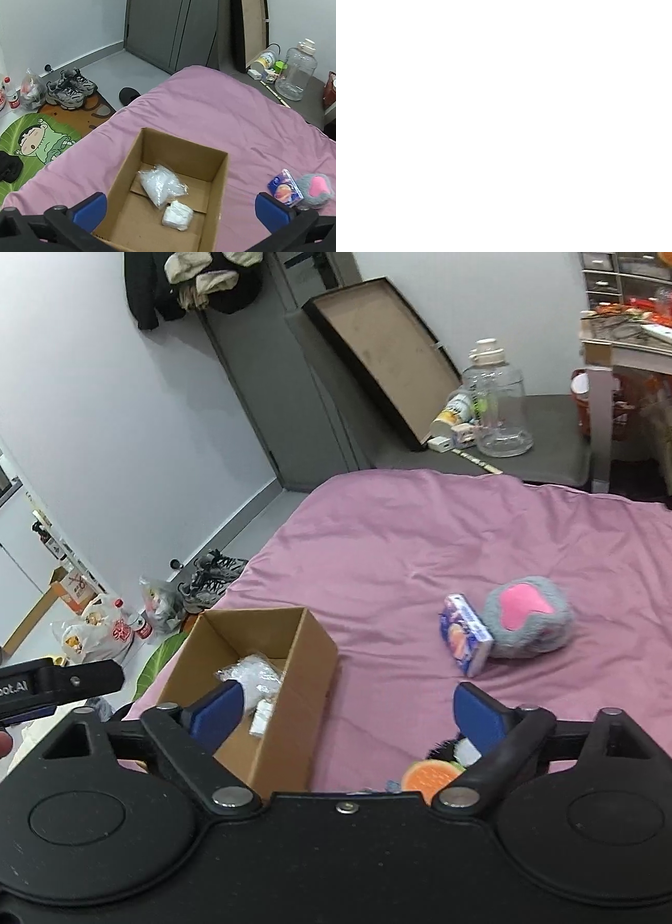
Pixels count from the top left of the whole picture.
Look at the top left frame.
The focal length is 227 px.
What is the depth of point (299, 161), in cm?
50.5
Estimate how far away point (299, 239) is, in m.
0.071
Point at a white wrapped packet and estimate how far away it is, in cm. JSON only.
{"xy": [177, 215], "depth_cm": 34.6}
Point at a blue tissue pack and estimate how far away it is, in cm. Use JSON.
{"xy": [285, 187], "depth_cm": 40.7}
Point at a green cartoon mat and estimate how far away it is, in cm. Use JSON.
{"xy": [38, 141], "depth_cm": 93.0}
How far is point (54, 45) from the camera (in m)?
1.108
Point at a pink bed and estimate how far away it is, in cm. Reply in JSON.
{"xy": [230, 120], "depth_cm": 54.9}
